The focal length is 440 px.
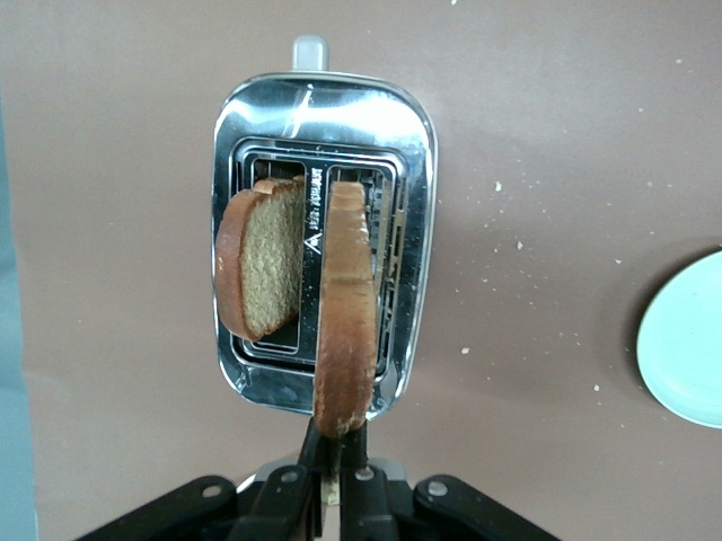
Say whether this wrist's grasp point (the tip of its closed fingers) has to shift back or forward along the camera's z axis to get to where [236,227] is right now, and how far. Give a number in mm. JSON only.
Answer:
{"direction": "forward", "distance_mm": 95}

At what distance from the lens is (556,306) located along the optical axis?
1.527ft

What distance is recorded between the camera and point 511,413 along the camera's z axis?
50.9 centimetres

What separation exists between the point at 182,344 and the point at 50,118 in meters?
0.299

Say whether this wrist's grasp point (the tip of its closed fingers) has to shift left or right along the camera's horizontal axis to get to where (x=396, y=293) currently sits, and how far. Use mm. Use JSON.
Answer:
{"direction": "right", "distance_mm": 32}

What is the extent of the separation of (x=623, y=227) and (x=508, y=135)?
0.147m

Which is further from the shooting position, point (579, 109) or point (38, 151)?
point (38, 151)

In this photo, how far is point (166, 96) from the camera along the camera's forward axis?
0.463m

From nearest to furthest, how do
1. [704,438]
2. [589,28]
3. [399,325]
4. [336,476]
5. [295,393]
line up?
[336,476] < [399,325] < [295,393] < [589,28] < [704,438]

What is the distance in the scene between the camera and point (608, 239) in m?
0.439

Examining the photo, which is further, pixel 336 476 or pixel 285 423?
pixel 285 423

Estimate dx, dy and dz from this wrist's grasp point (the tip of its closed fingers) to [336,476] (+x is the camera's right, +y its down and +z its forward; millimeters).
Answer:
(1, 2, -25)

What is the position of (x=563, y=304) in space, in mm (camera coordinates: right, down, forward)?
(212, 31, 464)

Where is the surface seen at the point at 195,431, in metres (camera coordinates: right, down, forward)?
(-0.228, 0.210, 0.586)

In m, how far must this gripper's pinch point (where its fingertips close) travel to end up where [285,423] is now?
0.426

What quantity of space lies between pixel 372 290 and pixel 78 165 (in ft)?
1.653

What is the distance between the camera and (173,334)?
54.7cm

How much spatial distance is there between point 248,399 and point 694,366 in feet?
1.481

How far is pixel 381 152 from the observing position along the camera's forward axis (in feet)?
0.894

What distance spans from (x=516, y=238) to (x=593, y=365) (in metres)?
0.170

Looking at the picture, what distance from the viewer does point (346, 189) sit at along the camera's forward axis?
0.201 m

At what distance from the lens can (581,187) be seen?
0.429 m

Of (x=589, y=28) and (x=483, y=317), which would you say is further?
(x=483, y=317)

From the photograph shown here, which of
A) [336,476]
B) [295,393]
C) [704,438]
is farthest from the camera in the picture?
[704,438]

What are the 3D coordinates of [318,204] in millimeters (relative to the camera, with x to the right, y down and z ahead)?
(-30, -47, 288)

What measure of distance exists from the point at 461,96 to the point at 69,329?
0.562 metres

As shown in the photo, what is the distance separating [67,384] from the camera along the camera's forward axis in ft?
1.964
